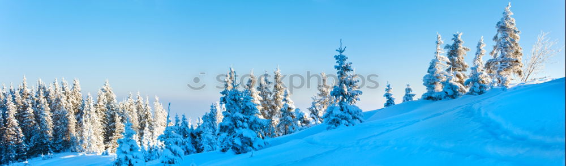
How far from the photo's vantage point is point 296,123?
1292 inches

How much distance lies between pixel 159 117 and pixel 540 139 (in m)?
69.5

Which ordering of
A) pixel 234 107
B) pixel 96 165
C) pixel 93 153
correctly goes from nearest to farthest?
pixel 234 107 → pixel 96 165 → pixel 93 153

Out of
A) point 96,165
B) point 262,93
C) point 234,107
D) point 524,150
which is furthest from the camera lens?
point 262,93

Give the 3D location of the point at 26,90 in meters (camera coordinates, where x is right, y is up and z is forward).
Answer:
(-54.81, -1.57, 52.91)

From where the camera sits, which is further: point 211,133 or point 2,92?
point 2,92

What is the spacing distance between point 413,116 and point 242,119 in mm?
10899

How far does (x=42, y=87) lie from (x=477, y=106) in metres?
84.6

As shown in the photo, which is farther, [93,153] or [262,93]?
[93,153]

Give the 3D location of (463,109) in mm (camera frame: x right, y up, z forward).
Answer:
(6764, -998, 9297)

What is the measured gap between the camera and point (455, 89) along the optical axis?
2252cm

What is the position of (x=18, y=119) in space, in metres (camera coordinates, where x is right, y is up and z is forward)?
(-52.91, -7.37, 49.66)

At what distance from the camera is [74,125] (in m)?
50.2

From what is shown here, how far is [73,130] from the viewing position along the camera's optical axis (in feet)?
162

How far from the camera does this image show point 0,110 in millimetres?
42906

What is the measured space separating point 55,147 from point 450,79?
67788mm

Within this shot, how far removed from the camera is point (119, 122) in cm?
5331

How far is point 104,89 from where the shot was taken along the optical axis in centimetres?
6081

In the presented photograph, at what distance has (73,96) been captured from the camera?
197 ft

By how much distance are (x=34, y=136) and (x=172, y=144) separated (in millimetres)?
51427

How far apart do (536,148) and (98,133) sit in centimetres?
6306

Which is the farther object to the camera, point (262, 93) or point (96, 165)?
point (262, 93)

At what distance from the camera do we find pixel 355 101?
21.7m
